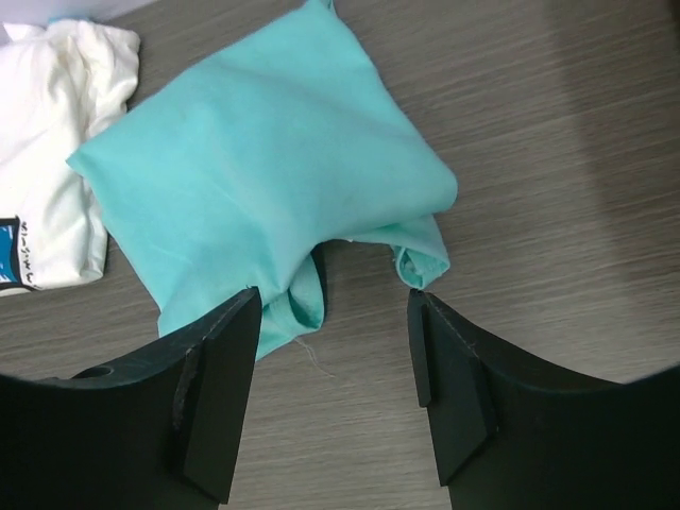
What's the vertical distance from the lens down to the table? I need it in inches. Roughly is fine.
11 inches
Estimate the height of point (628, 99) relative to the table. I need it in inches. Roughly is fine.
0 inches
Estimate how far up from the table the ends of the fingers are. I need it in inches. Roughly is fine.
5 inches
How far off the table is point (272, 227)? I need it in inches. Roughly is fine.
2 inches
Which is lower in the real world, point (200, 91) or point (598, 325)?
point (598, 325)
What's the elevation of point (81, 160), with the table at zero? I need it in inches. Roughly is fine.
2 inches
